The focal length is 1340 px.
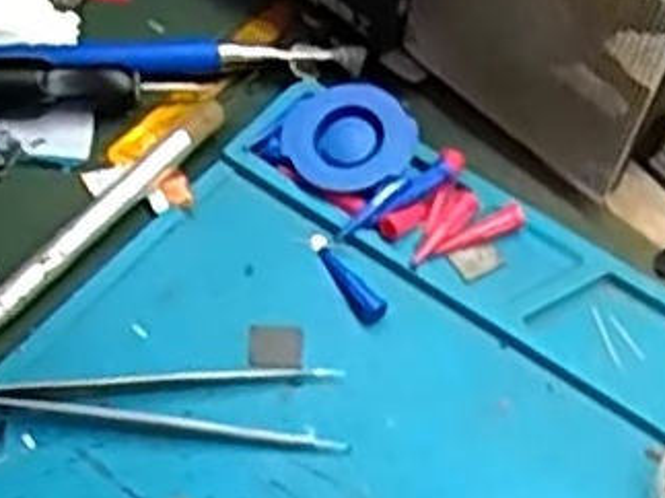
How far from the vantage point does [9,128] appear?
39.3 cm

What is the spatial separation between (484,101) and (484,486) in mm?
126

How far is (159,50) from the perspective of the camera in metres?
0.410

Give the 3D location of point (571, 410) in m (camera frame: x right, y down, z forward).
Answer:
(0.062, 0.042, 0.352)

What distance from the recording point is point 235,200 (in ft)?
1.260

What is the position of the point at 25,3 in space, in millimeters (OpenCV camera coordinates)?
(-97, -78, 423)

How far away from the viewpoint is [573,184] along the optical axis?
0.397 m

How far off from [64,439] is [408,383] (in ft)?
0.298

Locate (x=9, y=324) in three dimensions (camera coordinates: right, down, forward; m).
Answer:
(-0.087, 0.020, 0.353)

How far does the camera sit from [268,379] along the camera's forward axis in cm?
34.9

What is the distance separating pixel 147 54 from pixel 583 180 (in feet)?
0.445

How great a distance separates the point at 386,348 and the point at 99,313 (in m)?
0.078

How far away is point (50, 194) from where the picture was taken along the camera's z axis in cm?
38.3

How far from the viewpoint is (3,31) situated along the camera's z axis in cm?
41.0

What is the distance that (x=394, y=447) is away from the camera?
0.342 metres

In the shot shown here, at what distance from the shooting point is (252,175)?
388 mm

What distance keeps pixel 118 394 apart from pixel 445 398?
0.279 feet
